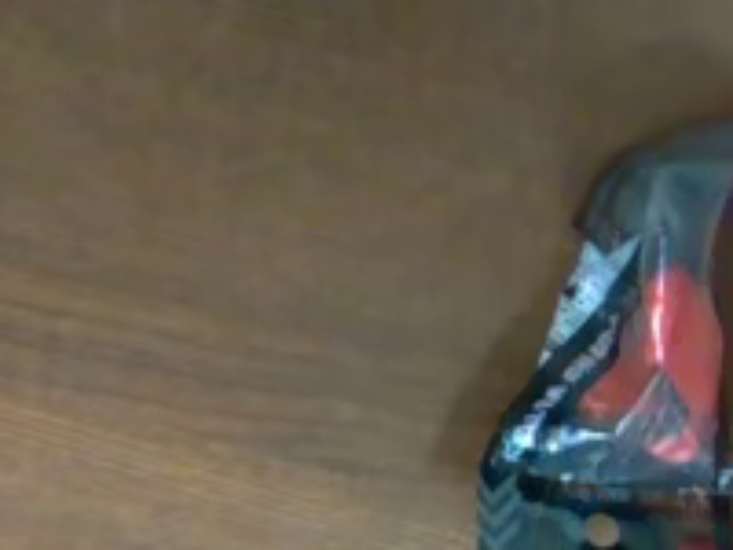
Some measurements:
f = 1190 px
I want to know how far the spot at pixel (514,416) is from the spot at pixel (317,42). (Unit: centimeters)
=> 12.3 cm.
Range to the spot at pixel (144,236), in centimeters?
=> 35.5 cm.
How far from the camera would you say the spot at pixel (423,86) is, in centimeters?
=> 37.2 cm.
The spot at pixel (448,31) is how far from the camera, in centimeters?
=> 37.3 cm.
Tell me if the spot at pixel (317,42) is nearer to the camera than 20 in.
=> Yes.
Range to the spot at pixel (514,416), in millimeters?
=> 356 mm.
